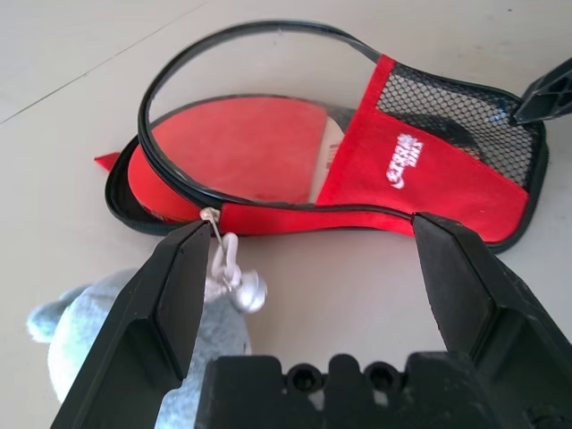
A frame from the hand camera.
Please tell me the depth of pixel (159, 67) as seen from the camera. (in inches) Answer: 16.6 inches
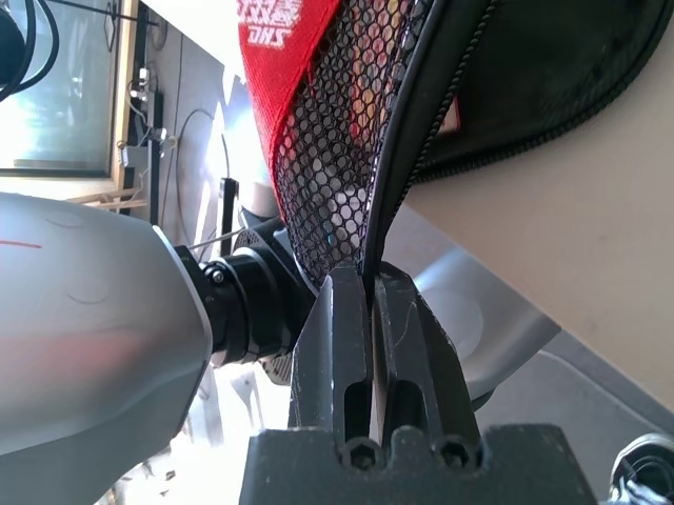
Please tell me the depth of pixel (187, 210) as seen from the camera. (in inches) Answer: 92.6 inches
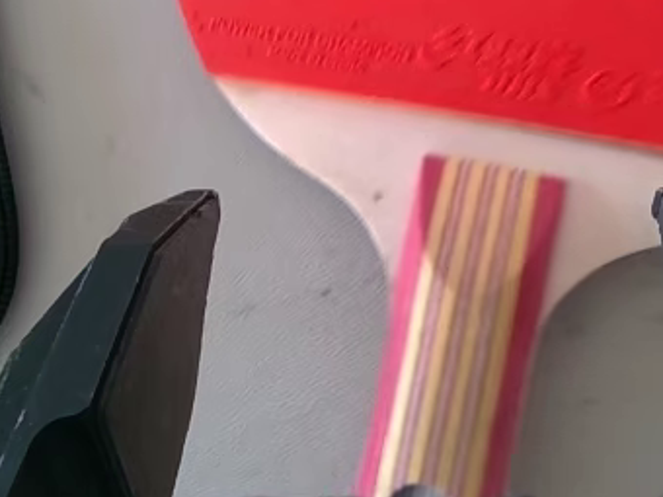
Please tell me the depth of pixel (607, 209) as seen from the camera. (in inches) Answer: 5.1 inches
